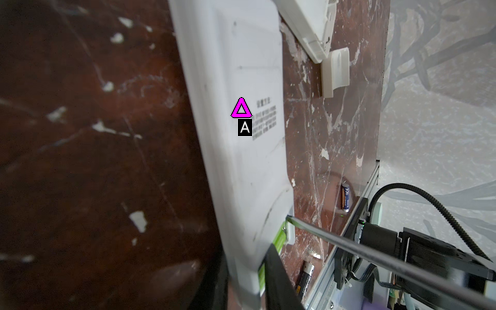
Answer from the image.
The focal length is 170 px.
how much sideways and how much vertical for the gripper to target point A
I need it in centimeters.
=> left: 0.1 cm; up: 7.1 cm
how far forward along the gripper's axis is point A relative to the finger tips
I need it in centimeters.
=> approx. 1.3 cm
